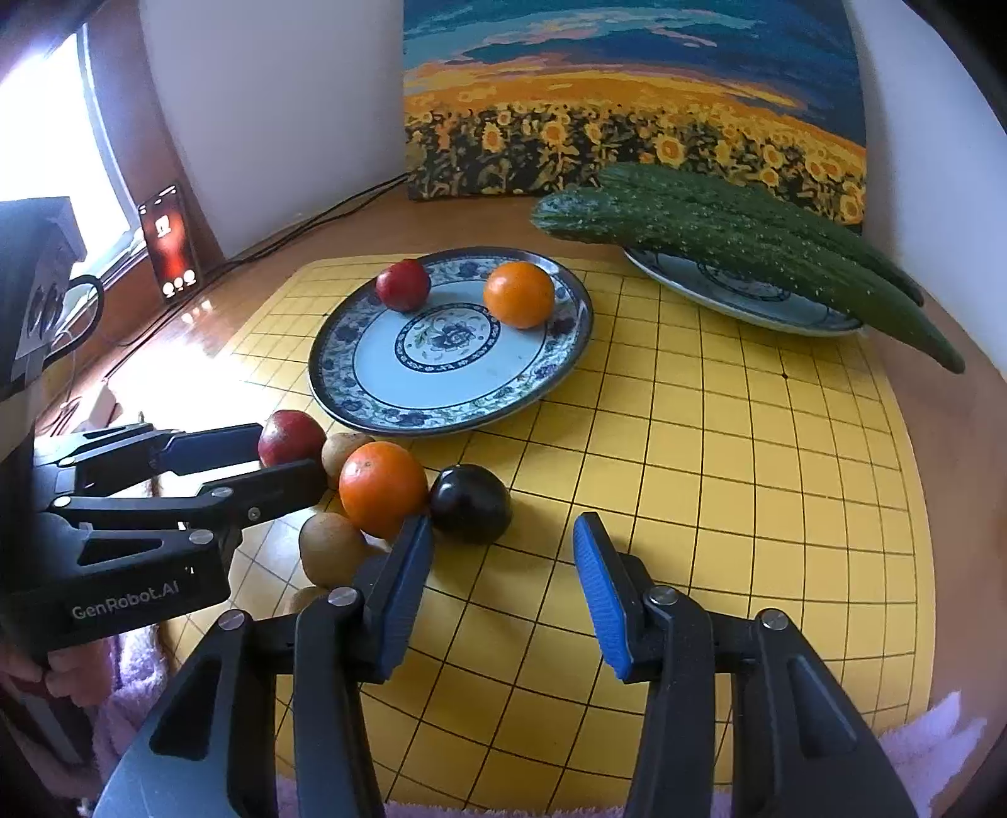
In relation to the blue-patterned plate at 569,352, is the yellow grid board at 723,477 right or left in the image?
Answer: right
What 3D move in camera directions (left/right, up/down, forward/back) takes the yellow grid board at 723,477 to the position of the plum at 471,503?
Answer: left by 9.5 cm, down by 0.3 cm, back by 1.9 cm
Seen from the wrist camera, is moving the cucumbers at 743,246 toward the plum at 471,503 a move to the right or to the left?
Answer: left
Is the plum at 471,503 narrow enough to fit between fingers with a 6 cm opening? Reply YES or NO.
Answer: YES
In this photo, which way must the blue-patterned plate at 569,352 travel vertically to reach the plum at 471,503: up or down?
Answer: down
